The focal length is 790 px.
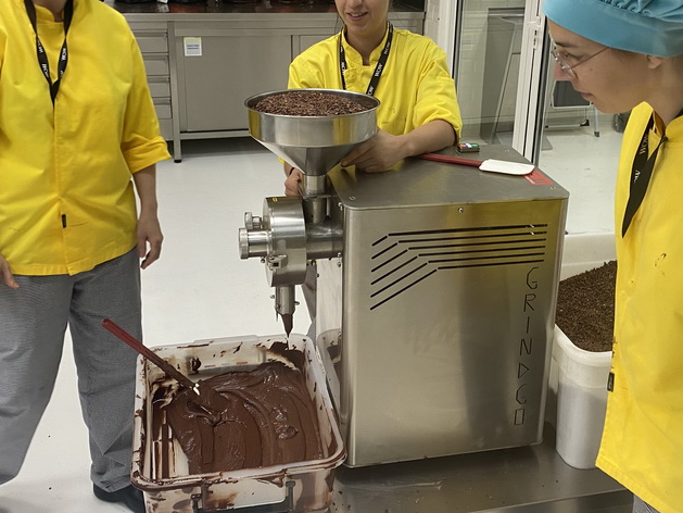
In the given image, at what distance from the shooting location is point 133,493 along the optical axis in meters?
2.22

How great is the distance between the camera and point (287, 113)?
1.35 m

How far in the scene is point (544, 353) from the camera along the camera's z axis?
146 cm

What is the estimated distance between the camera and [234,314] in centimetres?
317

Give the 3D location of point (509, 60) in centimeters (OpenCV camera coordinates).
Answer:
(97, -113, 445)

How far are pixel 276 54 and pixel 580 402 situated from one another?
3.73 m

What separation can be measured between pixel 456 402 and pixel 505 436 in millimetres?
141

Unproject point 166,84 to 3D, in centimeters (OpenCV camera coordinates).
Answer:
(-103, -102, 470)

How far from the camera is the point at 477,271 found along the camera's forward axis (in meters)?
1.35

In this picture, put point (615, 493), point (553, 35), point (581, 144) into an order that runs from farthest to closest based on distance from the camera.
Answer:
point (581, 144) → point (615, 493) → point (553, 35)

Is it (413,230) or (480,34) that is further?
(480,34)

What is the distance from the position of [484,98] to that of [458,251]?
11.9ft

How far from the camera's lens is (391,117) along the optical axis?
196cm

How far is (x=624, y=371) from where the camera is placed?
1.21 m

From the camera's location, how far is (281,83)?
4.81 meters

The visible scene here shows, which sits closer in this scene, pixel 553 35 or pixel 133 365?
pixel 553 35

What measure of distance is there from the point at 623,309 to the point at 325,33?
3922 mm

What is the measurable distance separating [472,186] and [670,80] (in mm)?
445

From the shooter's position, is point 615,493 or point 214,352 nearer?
point 615,493

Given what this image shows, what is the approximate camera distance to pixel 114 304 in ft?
6.38

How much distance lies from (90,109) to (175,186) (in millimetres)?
2801

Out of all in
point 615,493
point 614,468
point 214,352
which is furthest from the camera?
point 214,352

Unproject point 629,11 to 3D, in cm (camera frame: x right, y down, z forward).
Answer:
(35, -30, 93)
